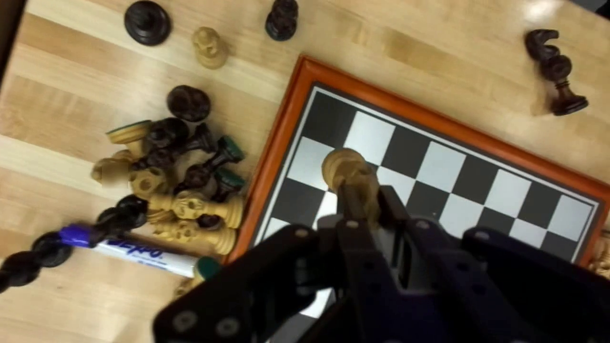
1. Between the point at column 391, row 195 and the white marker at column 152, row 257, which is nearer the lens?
The point at column 391, row 195 is closest.
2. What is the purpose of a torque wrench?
A torque wrench is used to tighten a fastener to a specified torque.
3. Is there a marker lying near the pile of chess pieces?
Yes, there is.
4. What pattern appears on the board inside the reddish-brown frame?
Black and white checks
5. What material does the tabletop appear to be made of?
Light-coloured wood
